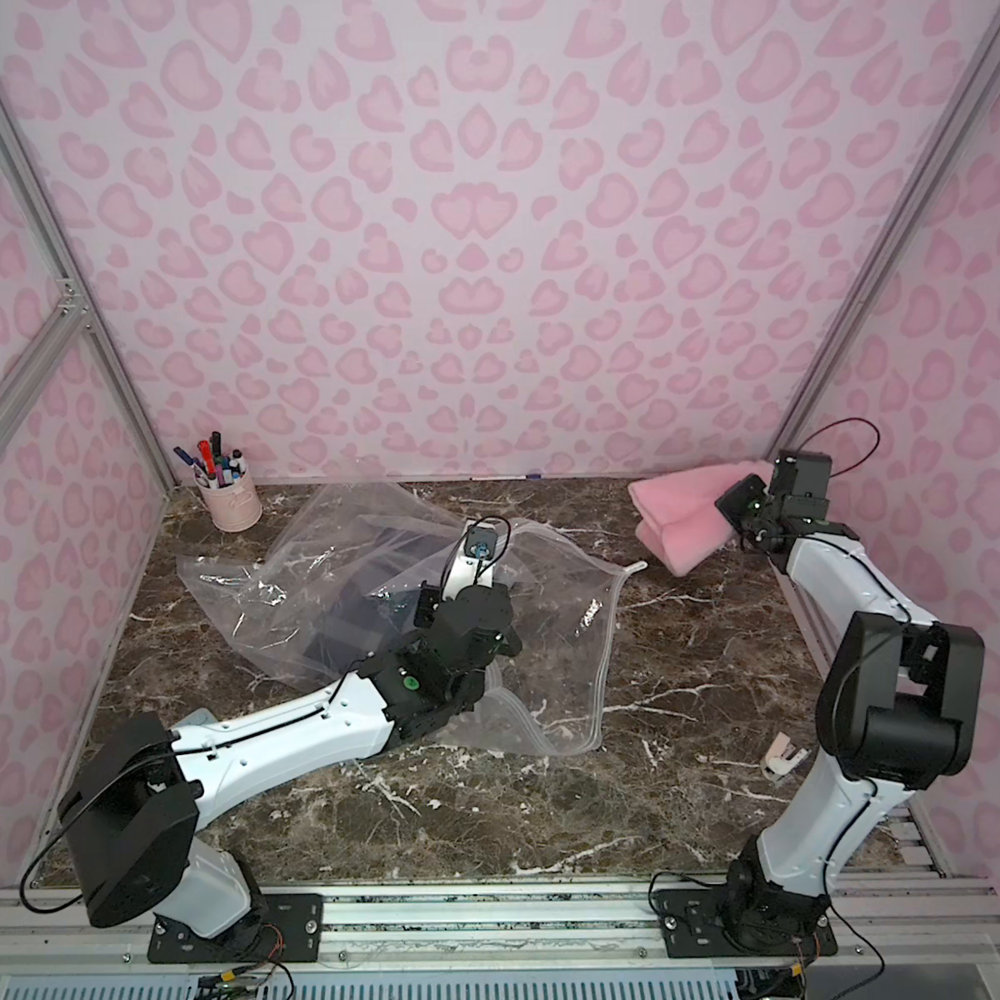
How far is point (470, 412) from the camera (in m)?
1.160
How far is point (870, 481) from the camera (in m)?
0.994
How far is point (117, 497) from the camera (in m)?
1.107
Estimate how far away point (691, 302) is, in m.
0.994
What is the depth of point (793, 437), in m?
1.158
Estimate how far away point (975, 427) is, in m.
0.804
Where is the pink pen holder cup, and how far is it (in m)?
(238, 505), 1.104 m
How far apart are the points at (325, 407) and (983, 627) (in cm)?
102.8
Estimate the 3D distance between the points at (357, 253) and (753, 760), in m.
0.935
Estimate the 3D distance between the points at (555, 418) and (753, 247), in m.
0.407
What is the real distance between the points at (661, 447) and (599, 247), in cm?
43.6
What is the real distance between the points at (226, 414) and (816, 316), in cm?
102.3
